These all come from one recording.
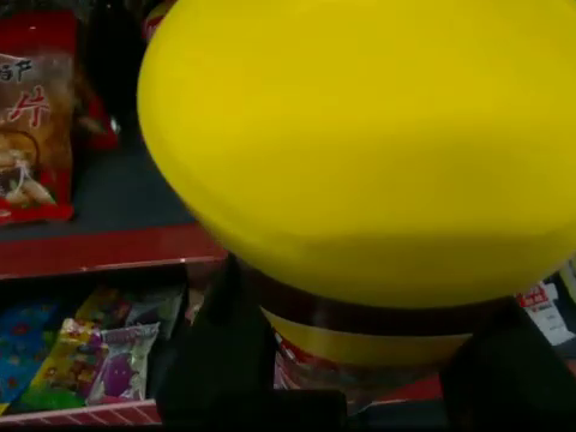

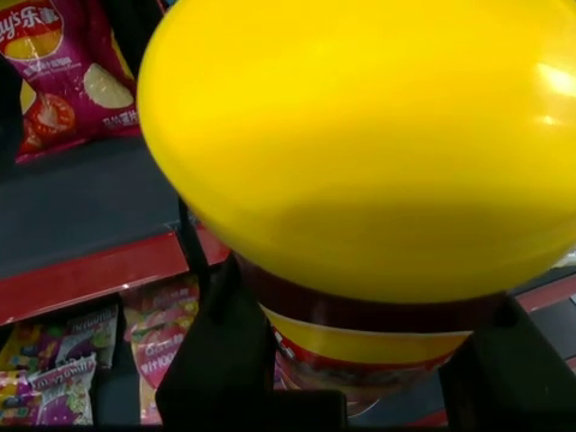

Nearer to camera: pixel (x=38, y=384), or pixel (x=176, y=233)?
pixel (x=176, y=233)
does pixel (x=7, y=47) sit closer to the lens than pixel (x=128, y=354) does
Yes
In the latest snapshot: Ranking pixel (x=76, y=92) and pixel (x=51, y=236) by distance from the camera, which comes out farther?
pixel (x=76, y=92)
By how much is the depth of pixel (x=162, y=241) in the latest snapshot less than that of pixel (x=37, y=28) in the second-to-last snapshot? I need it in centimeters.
16.2
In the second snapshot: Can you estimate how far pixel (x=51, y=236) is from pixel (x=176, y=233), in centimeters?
12.1
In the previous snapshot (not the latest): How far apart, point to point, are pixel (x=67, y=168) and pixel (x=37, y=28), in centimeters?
19.1
